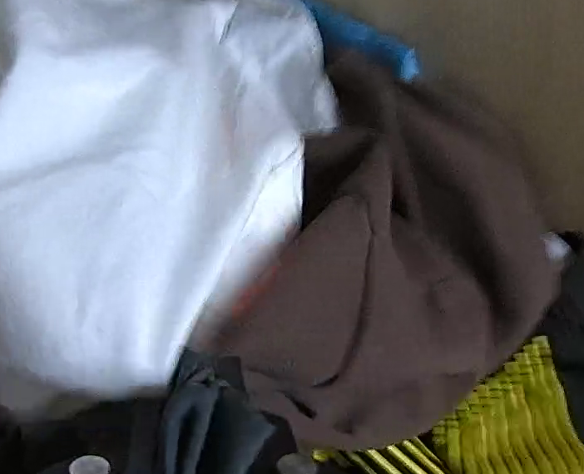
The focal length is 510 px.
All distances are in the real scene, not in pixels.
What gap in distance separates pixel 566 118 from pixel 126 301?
0.188 metres

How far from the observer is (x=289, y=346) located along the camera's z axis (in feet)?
0.428

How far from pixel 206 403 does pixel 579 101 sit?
0.608 feet

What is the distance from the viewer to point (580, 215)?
0.213 metres

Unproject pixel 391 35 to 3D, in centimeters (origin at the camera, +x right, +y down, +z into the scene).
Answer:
(4.9, -9.3, 22.4)

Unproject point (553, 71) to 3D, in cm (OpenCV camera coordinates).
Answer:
(11.1, -6.6, 18.5)

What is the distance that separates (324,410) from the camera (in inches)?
5.34

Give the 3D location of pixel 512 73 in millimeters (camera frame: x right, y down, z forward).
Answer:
(97, -68, 197)

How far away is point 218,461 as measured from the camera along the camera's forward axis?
0.090 m

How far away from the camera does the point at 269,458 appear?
92 millimetres

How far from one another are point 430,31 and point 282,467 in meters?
0.191

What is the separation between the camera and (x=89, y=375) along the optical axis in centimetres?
10.4

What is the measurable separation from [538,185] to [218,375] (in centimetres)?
18.1

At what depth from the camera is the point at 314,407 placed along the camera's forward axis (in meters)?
0.134

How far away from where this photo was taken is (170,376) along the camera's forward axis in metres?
0.109

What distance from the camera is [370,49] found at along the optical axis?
21.9 cm
